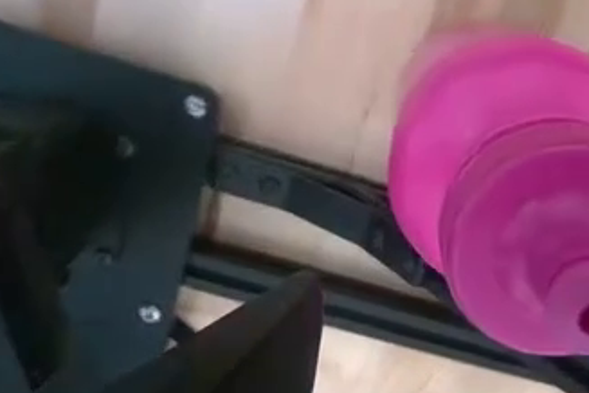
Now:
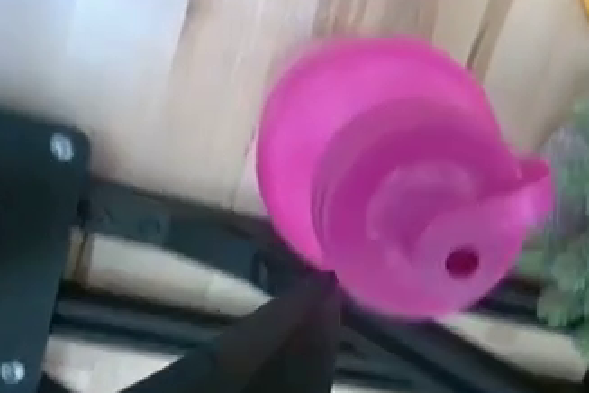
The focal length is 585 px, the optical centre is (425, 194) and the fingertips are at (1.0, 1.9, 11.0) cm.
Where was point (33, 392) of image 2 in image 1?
[166, 334]
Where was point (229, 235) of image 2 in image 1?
[346, 198]
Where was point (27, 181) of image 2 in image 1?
[164, 136]
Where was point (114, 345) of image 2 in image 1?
[236, 296]
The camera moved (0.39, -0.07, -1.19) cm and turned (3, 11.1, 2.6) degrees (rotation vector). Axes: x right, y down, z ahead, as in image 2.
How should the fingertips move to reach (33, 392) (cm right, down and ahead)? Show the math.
Same point in image 1: (166, 334)
Lens distortion: small, but there's too little parallax to triangulate reliably
Depth ≈ 25.8 cm
Right of the camera ≈ -17.5 cm
Down from the camera ≈ 8.8 cm
Offset = (right, down, depth) − fingertips = (-17.5, 8.8, 25.8) − (1.0, 1.9, 11.0) = (-18.5, 6.9, 14.8) cm
If I closed now, would that point be between the fingertips? no
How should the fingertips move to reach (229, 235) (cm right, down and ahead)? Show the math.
Same point in image 1: (346, 198)
Lens distortion: small
With the camera's turn undone = (346, 198) rotated by (-3, -11.1, -2.6) degrees = (227, 236)
Disparity in x = 227 − 229 = -2 px, too small to triangulate
Depth ≈ 26.2 cm
Right of the camera = (x − centre x) × depth ÷ focal length = (229 − 425) × 26.2 ÷ 585 = -8.8 cm
Down from the camera = (y − centre y) × depth ÷ focal length = (235 − 194) × 26.2 ÷ 585 = 1.8 cm
Offset = (right, down, depth) − fingertips = (-8.8, 1.8, 26.2) − (1.0, 1.9, 11.0) = (-9.8, -0.1, 15.2) cm
If I closed now, would that point be between the fingertips? no
